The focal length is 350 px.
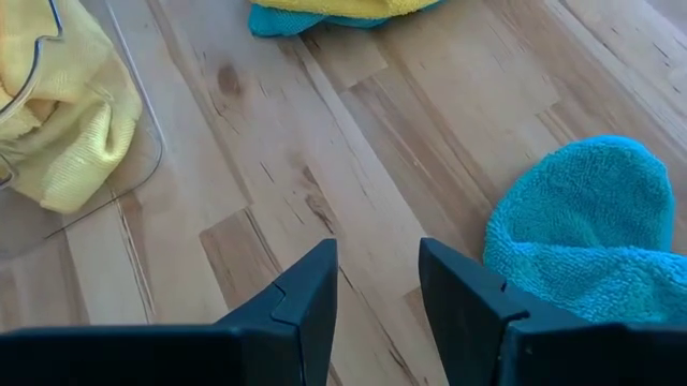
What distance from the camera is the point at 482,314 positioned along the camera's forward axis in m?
0.066

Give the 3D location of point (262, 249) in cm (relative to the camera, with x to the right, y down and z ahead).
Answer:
(-5.8, 3.6, 23.1)

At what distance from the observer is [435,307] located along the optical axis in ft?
0.303

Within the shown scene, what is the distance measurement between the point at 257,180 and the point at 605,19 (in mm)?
275

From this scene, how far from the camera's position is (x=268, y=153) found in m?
0.250

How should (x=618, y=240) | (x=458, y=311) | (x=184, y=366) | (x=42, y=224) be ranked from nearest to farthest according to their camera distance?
(x=184, y=366) < (x=458, y=311) < (x=618, y=240) < (x=42, y=224)

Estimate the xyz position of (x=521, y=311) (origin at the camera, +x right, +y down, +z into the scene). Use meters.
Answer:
(0.031, 0.021, 0.063)

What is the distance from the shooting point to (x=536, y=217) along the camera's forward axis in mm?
204

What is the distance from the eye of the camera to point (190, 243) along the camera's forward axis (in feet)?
0.779

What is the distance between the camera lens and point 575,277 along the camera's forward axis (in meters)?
0.183

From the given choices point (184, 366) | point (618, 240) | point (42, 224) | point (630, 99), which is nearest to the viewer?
point (184, 366)

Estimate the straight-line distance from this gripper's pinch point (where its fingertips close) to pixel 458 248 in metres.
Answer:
0.122

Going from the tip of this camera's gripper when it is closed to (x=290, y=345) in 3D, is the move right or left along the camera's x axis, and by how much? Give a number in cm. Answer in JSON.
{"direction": "left", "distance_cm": 2.0}

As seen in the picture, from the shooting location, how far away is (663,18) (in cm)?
24.3

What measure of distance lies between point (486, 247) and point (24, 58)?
32.1 centimetres

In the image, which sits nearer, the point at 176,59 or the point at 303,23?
the point at 303,23

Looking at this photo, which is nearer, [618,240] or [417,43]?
[618,240]

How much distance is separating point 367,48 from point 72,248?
0.853ft

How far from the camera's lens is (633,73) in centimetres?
23.4

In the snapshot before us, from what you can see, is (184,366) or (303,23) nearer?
(184,366)

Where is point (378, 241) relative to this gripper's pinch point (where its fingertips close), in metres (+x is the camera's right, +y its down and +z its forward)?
(0.008, 0.012, 0.114)

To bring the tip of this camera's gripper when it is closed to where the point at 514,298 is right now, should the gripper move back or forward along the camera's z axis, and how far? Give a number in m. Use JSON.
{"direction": "back", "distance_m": 0.041}

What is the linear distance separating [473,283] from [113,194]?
0.272m

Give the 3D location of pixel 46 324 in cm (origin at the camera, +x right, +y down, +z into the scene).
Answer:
(-20.4, 8.8, 23.3)

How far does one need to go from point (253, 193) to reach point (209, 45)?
138mm

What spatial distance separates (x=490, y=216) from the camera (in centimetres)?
21.9

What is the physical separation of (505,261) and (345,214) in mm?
100
